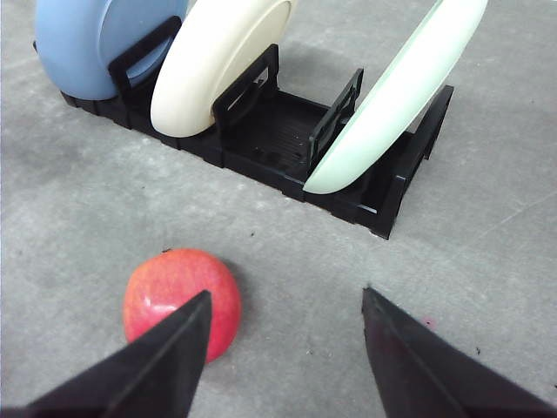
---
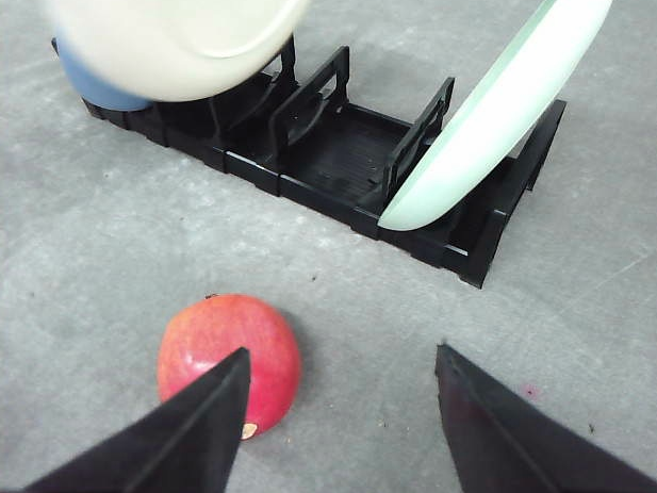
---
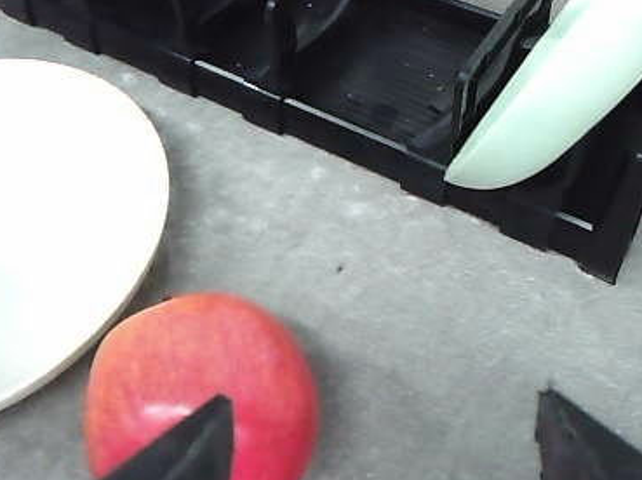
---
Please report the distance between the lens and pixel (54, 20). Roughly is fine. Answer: I'd estimate 45cm.
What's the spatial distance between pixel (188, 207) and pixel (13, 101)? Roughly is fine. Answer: It comes to 11cm.
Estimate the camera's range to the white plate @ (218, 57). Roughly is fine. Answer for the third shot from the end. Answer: Looks like 29cm.
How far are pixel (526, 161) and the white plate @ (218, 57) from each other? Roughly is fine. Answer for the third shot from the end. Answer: I'd say 31cm.
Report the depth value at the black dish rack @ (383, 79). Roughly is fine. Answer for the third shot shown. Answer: That's 41cm.
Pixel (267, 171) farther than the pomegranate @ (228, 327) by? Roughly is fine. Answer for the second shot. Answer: Around 13cm deeper.
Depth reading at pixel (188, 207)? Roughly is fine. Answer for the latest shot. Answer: The depth is 38cm.
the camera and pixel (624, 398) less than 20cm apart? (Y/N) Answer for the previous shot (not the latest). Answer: N
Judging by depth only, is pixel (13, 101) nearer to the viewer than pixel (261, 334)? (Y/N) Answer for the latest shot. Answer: N
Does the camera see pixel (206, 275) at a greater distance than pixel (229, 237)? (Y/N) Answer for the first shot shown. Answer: N
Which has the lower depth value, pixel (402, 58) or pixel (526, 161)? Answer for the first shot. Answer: Closer: pixel (402, 58)
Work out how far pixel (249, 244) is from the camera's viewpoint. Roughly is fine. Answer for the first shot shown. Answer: Approximately 34cm.
